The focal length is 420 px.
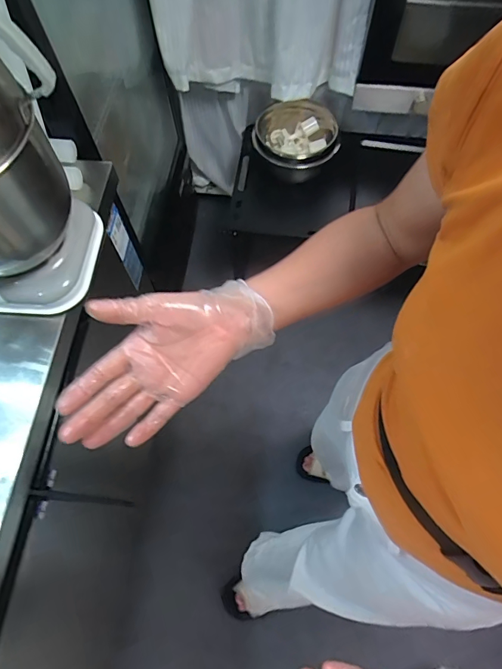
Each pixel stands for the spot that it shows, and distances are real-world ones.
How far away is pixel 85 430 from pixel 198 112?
4.239ft

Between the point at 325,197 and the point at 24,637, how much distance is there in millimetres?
1528

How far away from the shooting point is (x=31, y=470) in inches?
23.68

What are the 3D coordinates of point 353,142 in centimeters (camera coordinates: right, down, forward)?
(34.8, -65.4, 141.2)

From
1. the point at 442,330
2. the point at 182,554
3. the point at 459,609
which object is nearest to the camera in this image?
the point at 442,330

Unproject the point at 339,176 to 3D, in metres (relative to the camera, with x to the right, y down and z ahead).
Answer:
(0.288, -0.515, 1.349)

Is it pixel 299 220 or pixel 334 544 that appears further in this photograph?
pixel 299 220

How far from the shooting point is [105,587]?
119.2cm

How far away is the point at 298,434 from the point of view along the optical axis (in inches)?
56.95

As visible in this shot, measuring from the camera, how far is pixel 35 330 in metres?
0.78

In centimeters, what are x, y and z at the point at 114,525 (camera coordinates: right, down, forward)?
(-41.1, 57.4, 124.7)

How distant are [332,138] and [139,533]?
1.33 metres

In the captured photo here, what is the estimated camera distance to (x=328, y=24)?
1083mm

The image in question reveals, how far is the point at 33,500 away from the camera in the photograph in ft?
2.08

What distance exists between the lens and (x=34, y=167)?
20.46 inches

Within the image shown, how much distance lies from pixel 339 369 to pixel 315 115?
2.806ft

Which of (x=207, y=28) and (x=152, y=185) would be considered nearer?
(x=207, y=28)

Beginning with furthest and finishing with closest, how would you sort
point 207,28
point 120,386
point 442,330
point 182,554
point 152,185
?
point 152,185, point 182,554, point 207,28, point 120,386, point 442,330

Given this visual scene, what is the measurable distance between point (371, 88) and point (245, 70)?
37.2 centimetres

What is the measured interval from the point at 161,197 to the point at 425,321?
56.41 inches

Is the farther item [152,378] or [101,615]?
[101,615]

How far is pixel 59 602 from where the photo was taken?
1145 mm

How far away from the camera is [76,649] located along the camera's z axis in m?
1.14
